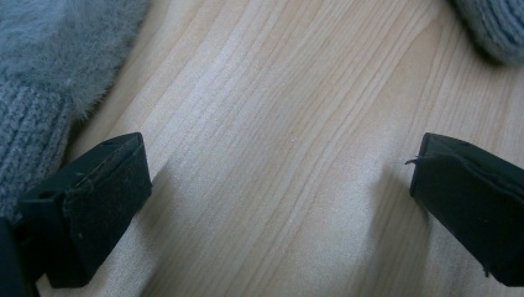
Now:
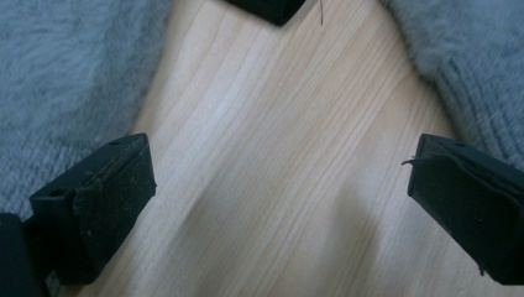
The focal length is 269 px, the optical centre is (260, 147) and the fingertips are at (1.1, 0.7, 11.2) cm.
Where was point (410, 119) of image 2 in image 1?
[433, 71]
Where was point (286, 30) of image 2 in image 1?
out of view
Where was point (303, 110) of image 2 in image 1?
[311, 64]
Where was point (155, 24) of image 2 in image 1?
out of view
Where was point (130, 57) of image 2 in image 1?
out of view
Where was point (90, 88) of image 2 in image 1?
[59, 19]
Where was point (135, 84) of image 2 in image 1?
[117, 29]
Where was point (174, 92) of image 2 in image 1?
[164, 45]
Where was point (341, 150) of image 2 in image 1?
[356, 105]
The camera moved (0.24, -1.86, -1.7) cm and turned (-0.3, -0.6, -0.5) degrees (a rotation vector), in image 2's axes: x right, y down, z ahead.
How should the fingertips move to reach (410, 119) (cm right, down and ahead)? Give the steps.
Match in image 1: (433, 71)
Lens distortion: small
With the camera's turn undone = (433, 71) rotated by (0.3, 0.6, 0.5) degrees = (438, 70)
Disparity in y = 70 - 119 = -49 px
Pixels from centre = 70 - 147 = -77 px
Depth = (focal length * move down - pixels from centre * move ahead) / disparity = (269 * (-1.86) - (-77) * (-1.7)) / (-49) = (-500.34 - 130.9) / (-49) = -631.24 / (-49) = 12.9 cm
Right of the camera = (x - centre x) * depth / focal length = (410 - 260) * 12.9 / 269 = 7.2 cm
Down from the camera = (y - centre y) * depth / focal length = (119 - 147) * 12.9 / 269 = -1.3 cm
From the fingertips = (right, down, depth) - fingertips = (7.2, -1.3, 12.9) - (1.1, 0.7, 11.2) = (6.1, -2.0, 1.7) cm
Between the fingers? no
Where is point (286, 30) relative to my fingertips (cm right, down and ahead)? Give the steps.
Match in image 1: out of view, so can't triangulate
Depth: about 15.3 cm
Right of the camera = (x - centre x) * depth / focal length = (286 - 260) * 15.3 / 269 = 1.5 cm
Down from the camera = (y - centre y) * depth / focal length = (30 - 147) * 15.3 / 269 = -6.7 cm
From the fingertips = (right, down, depth) - fingertips = (1.5, -6.7, 15.3) - (1.1, 0.7, 11.2) = (0.4, -7.4, 4.1) cm
Between the fingers? no
